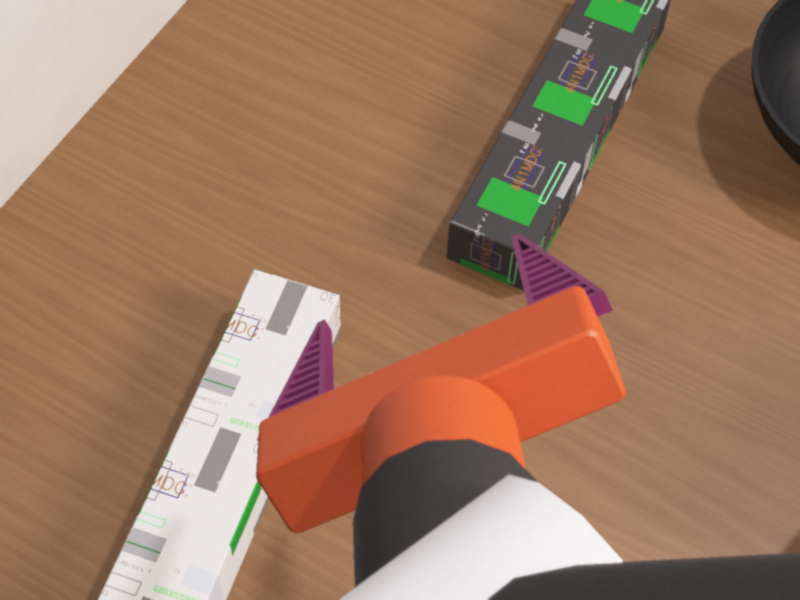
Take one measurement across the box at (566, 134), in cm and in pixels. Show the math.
True span ≈ 5.3 cm
Edge pixels: (515, 107), (599, 151)
Span in pixels = √((599 − 515)² + (151 − 107)²) = 95 px
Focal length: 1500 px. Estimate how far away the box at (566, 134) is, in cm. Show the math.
Depth = focal length × true span / span in pixels = 1500 × 5.3 / 95 = 83.7 cm
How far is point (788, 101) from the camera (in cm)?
84.9
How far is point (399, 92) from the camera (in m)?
0.86
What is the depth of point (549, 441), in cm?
74.7
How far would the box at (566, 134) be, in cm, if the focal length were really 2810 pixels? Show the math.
Depth = focal length × true span / span in pixels = 2810 × 5.3 / 95 = 156.8 cm
